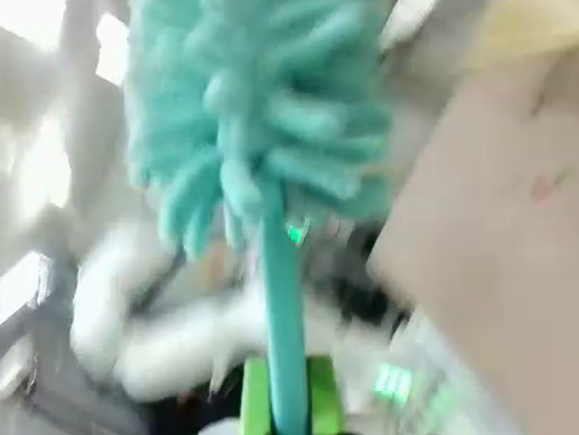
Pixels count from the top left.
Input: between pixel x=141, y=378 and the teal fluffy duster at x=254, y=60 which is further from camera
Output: Pixel x=141, y=378
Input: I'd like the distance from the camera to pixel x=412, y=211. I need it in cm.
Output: 109 cm
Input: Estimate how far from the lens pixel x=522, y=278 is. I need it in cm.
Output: 65 cm
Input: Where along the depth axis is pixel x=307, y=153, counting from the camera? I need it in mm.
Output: 125 mm
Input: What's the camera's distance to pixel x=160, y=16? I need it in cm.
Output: 13 cm
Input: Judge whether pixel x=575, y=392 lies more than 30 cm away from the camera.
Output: Yes
